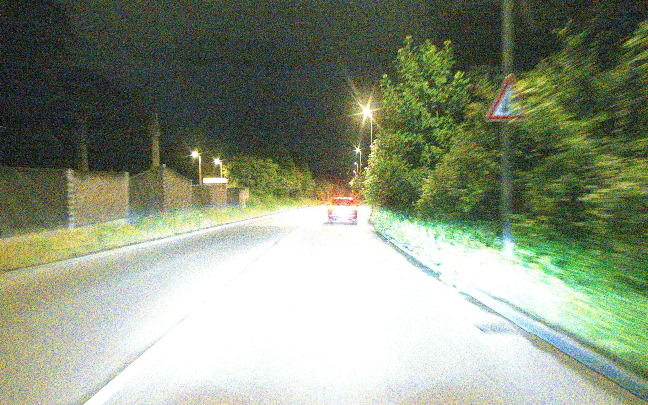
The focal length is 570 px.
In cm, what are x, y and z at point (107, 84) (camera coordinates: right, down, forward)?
(-2884, -1499, 7642)

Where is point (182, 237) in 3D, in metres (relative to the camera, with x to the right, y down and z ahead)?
(-5.31, 1.26, 21.52)

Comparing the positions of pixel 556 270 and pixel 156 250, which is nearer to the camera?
pixel 556 270

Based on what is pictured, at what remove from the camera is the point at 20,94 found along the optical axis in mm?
46438

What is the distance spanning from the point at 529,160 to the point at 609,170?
445 centimetres

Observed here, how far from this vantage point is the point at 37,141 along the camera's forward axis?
44.0m

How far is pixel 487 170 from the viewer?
11.3 m

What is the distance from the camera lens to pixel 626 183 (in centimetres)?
710

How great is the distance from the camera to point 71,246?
1370cm

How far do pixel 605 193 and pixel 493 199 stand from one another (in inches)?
183

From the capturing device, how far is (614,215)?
21.6 feet

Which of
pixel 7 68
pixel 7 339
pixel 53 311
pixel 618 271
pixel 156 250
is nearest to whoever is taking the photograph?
pixel 7 339

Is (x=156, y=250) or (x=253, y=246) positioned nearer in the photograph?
(x=156, y=250)

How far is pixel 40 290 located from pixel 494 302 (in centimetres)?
719

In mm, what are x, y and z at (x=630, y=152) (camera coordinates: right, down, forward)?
(4692, -735, 8769)

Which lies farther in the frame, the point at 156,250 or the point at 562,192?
the point at 156,250

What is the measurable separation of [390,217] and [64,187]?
12396mm

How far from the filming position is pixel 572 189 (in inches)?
355

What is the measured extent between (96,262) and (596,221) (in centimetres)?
1078

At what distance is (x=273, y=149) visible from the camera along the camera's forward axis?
242 feet

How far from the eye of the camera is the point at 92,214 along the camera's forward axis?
16.9 metres

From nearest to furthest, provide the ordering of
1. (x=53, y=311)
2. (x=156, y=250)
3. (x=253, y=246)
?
(x=53, y=311)
(x=156, y=250)
(x=253, y=246)

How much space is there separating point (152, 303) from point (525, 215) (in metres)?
6.79
